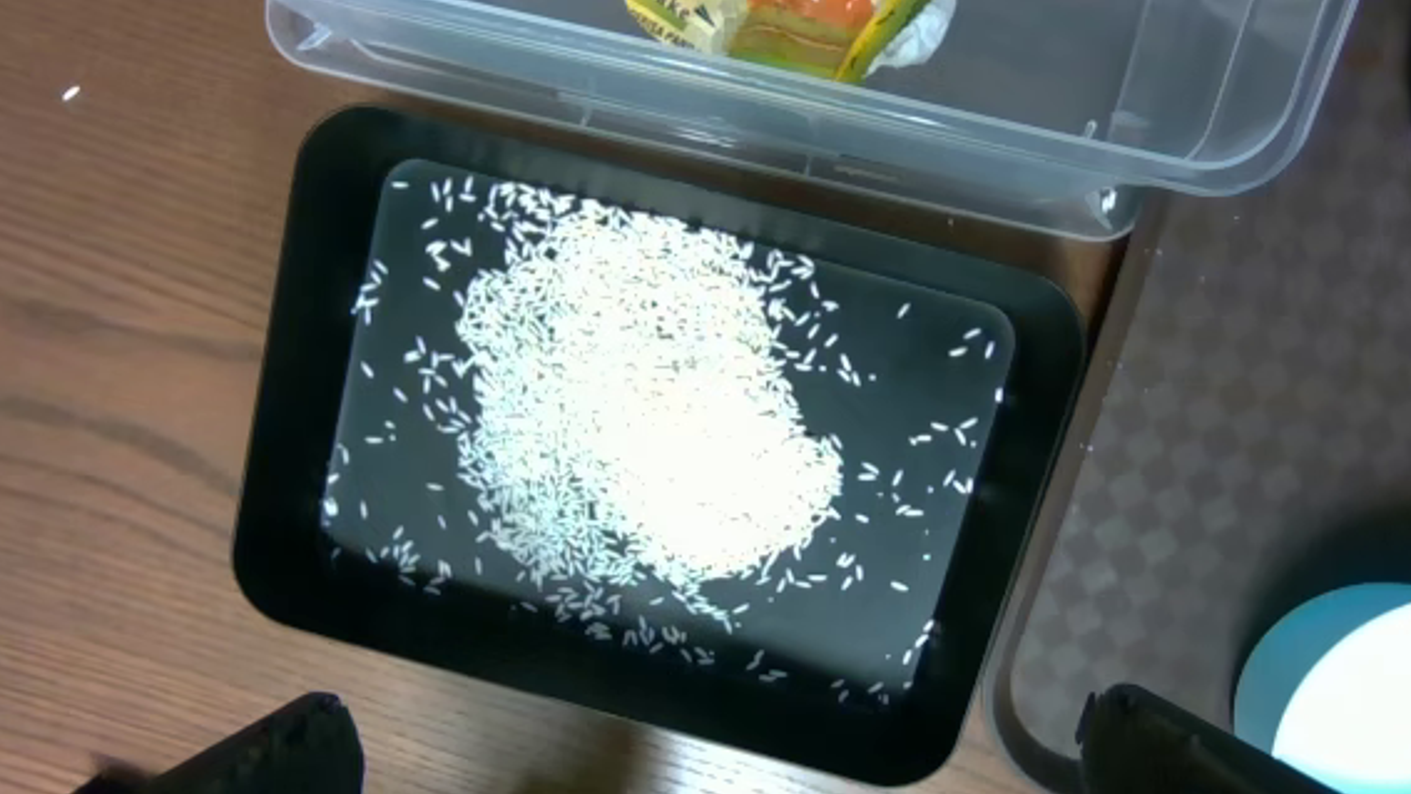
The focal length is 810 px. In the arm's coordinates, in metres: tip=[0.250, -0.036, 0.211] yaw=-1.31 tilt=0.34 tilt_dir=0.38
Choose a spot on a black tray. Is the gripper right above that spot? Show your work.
Black tray: pixel (874, 740)
Where the gripper would land: (732, 465)
Gap right in the picture ≈ 0.057 m
Gap up in the picture ≈ -0.106 m
Picture right, in the arm's axes = (cos(yaw), sin(yaw)) = (cos(-1.31), sin(-1.31)) = (0.258, -0.966)
Picture up, in the arm's axes = (-sin(yaw), cos(yaw)) = (0.966, 0.258)
Move = gap right * picture right + gap up * picture up = 0.057 * (0.258, -0.966) + (-0.106) * (0.966, 0.258) = (-0.088, -0.082) m
New position = tip + move = (0.250, -0.036) + (-0.088, -0.082) = (0.162, -0.118) m
Length of the move = sqrt((-0.088)^2 + (-0.082)^2) = 0.120 m
Lined up (within 0.02 m)? 0.120 >= 0.02, so no
